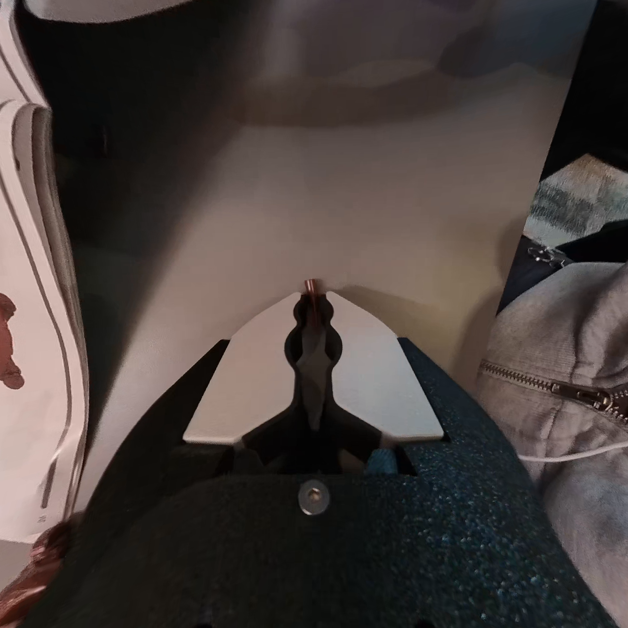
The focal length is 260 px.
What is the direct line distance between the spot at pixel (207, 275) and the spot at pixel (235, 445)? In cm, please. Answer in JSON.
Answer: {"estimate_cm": 10.2}
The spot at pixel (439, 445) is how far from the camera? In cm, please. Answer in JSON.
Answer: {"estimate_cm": 6.2}
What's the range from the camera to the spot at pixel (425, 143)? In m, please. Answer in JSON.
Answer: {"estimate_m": 0.154}
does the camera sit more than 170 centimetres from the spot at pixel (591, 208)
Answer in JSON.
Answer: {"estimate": false}
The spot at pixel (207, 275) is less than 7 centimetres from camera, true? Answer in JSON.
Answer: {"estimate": false}
